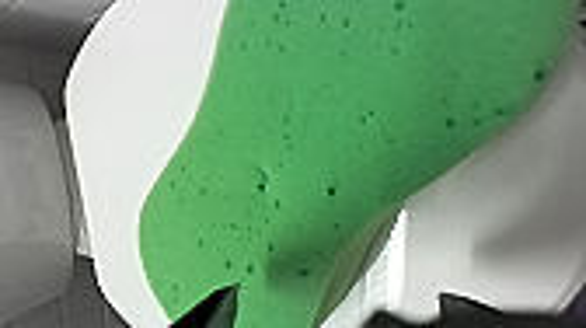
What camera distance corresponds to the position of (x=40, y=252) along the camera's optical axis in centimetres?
35.6

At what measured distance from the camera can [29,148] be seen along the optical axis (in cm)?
34.8

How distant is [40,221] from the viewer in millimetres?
352

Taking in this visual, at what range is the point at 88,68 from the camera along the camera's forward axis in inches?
13.74

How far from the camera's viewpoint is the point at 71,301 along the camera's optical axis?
0.635 meters

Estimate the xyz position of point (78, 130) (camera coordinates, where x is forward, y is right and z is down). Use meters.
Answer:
(0.371, -0.252, -0.044)

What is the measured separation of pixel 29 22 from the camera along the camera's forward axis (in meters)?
0.444

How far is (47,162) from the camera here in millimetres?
358

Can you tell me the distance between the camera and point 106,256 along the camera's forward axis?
0.372m

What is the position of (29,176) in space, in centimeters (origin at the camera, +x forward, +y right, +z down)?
(34.7, -29.3, 1.1)

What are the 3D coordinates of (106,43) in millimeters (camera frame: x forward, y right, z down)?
(322, -190, -131)

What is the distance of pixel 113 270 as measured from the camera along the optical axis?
371 mm
